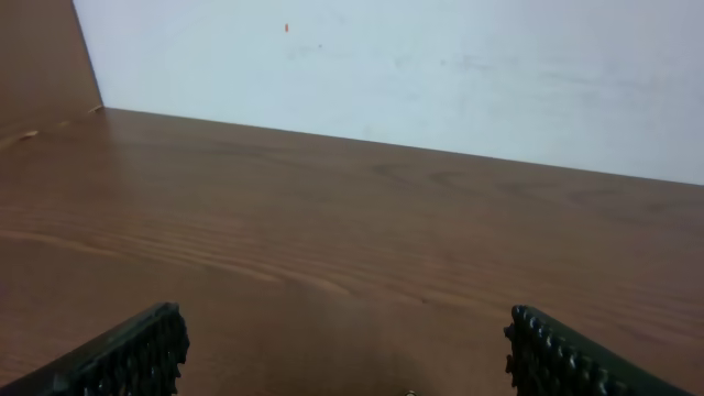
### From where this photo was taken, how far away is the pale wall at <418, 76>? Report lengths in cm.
That's 56 cm.

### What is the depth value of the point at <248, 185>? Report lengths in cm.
It's 47 cm away.

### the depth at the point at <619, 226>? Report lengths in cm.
It's 46 cm away.

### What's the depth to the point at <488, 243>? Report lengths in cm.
Maybe 40 cm.

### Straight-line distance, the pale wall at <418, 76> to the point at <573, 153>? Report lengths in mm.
Roughly 289 mm.

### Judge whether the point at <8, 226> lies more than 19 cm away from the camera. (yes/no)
yes

